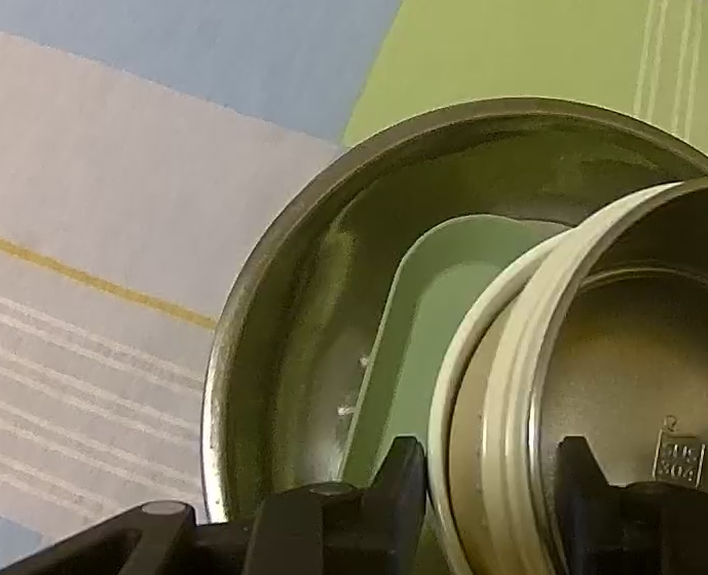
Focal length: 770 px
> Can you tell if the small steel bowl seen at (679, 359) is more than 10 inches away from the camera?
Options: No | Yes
No
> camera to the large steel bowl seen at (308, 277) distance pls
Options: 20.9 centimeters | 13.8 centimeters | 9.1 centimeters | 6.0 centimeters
20.9 centimeters
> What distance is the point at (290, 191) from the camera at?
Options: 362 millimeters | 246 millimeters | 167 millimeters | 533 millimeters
246 millimeters
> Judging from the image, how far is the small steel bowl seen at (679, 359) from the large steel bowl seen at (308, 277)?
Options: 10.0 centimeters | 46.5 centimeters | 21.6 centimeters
10.0 centimeters
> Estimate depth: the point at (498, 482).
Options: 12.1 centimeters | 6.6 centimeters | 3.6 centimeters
12.1 centimeters
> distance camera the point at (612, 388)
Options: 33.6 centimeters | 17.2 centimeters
17.2 centimeters
